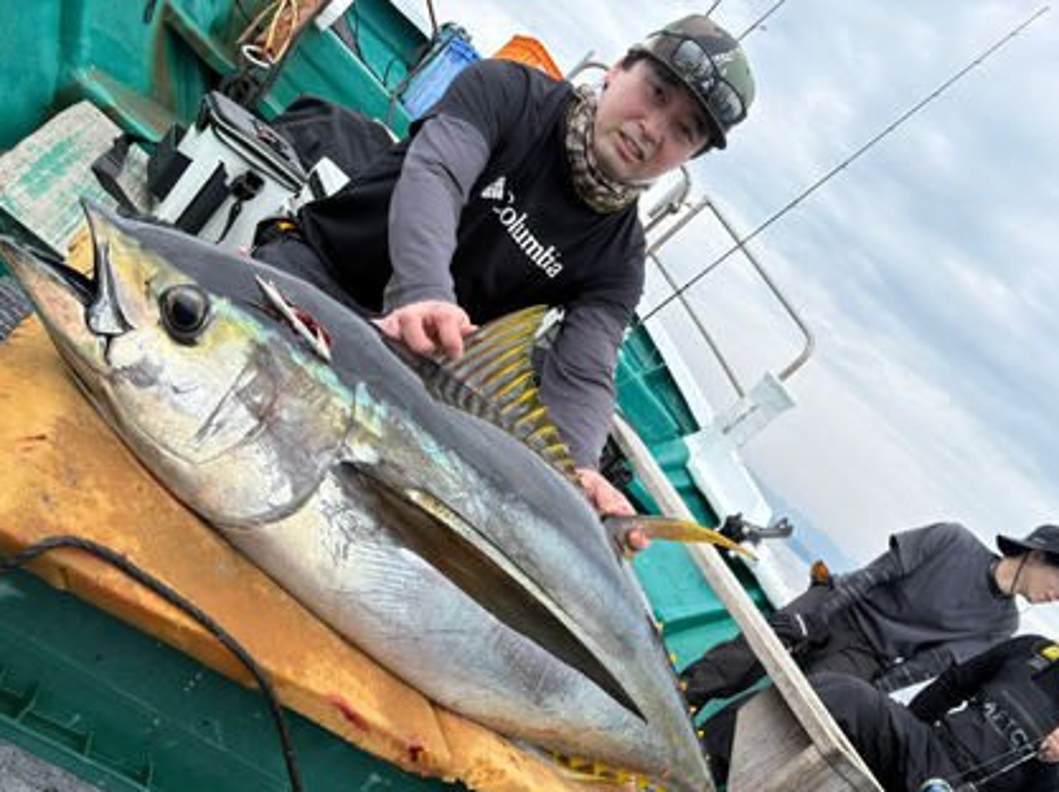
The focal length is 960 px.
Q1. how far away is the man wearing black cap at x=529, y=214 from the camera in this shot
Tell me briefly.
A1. From the lens, the man wearing black cap at x=529, y=214 is about 166.0 cm away.

